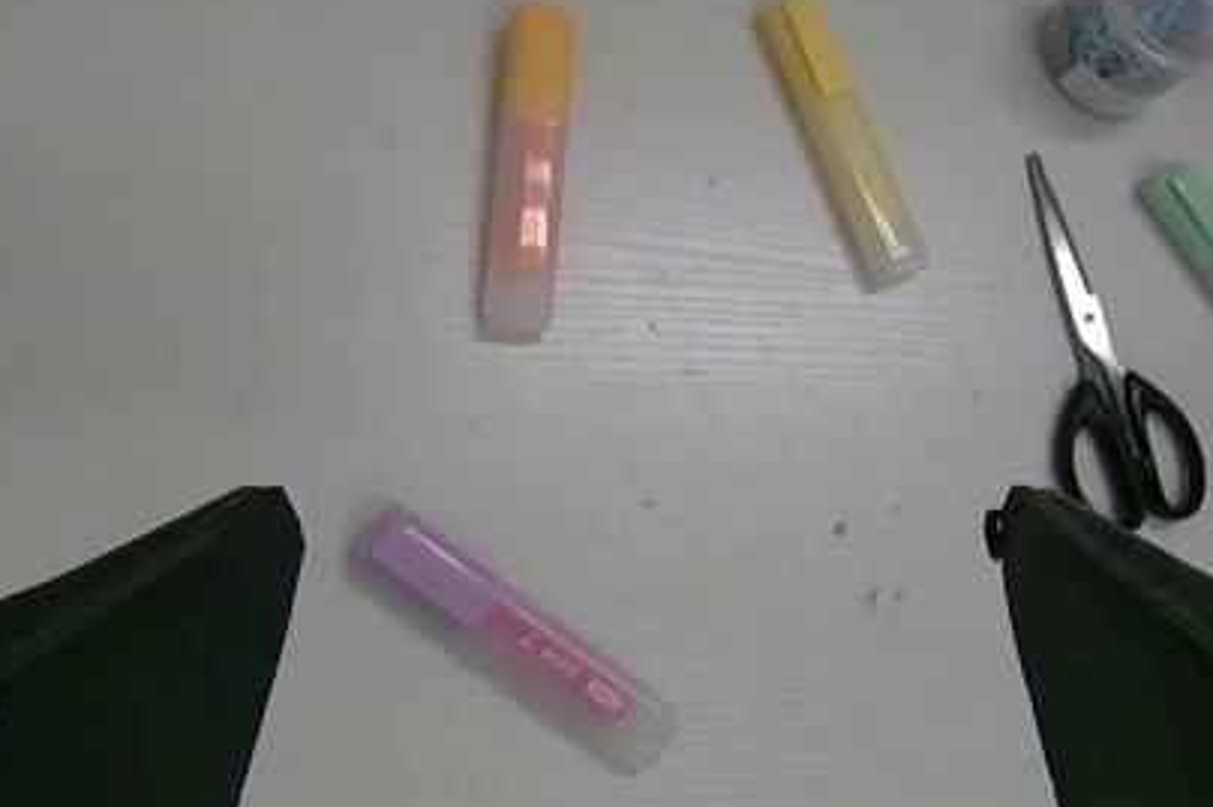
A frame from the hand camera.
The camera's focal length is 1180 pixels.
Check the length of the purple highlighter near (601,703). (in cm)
around 11.7 cm
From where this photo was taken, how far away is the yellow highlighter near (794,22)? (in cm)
around 44.2 cm
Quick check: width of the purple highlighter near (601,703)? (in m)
around 0.026 m
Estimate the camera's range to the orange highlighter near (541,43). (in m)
around 0.408 m
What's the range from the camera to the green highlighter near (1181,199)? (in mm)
around 481 mm
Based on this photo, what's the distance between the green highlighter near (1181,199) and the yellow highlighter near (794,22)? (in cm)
around 17.8 cm
